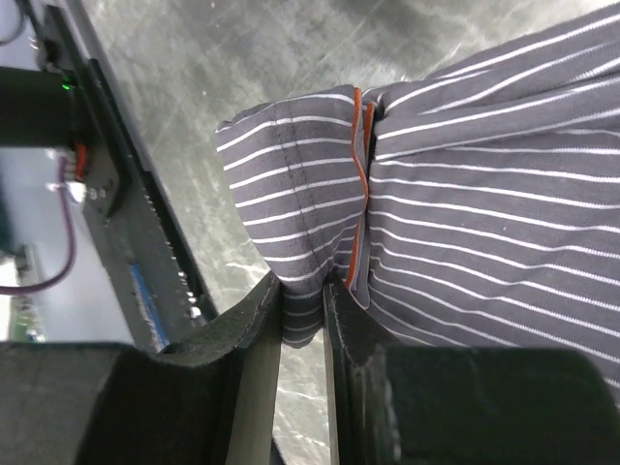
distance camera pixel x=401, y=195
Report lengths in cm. About 12.4 centimeters.
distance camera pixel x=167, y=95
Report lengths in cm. About 24.1 centimeters.
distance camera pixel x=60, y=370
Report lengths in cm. About 3.3 centimeters.
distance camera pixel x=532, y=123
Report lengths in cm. About 9.6 centimeters.
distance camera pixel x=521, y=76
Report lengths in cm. About 9.6 centimeters.
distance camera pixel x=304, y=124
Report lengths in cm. About 11.1 centimeters.
